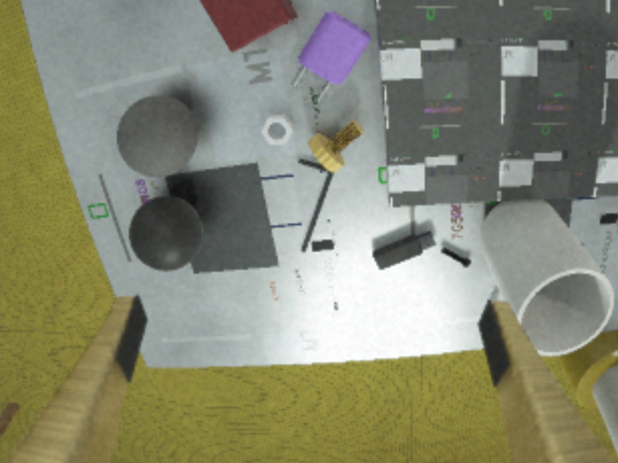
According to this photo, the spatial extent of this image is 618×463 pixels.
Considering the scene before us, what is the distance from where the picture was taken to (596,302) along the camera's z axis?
276mm

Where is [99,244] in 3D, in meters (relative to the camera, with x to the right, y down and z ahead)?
(-0.184, 0.011, 0.392)

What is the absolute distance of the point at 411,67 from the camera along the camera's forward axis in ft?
0.94

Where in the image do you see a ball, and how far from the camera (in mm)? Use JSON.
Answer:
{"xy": [158, 135], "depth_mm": 285}

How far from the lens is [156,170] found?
29.9 cm

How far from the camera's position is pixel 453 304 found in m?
0.39

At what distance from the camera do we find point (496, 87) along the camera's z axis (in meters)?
0.28

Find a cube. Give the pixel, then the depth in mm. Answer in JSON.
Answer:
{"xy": [246, 5], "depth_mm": 255}

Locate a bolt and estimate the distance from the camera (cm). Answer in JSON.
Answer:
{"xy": [333, 147], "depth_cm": 31.7}

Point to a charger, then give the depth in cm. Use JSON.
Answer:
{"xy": [333, 51], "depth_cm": 28.3}

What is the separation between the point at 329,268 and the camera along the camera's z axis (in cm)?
38.4

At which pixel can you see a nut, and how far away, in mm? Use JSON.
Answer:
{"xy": [276, 137], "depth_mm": 330}

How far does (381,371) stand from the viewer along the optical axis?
5.401 ft

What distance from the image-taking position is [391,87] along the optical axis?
0.29 metres

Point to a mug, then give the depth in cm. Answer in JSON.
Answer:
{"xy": [536, 258], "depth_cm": 27.1}
